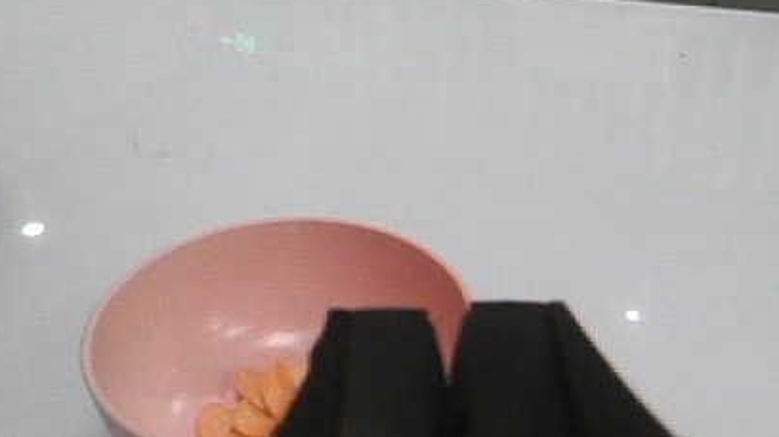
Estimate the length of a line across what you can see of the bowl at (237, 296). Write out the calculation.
Real size ≈ 13.2 cm
Edge pixels: (111, 433), (408, 241)
Apparent size = √((408 − 111)² + (433 − 241)²) = 354 px
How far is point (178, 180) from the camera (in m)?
0.539
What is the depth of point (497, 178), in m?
0.551
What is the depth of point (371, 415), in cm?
8.9
